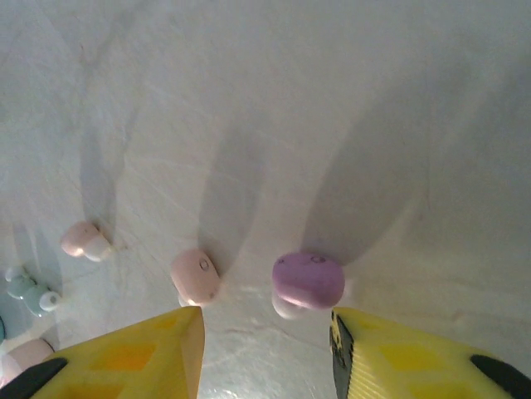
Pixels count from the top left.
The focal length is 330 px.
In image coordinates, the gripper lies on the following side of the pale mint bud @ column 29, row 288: right.
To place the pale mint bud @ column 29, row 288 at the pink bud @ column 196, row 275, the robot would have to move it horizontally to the right in the image.
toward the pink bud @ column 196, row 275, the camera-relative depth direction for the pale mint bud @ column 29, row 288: closer
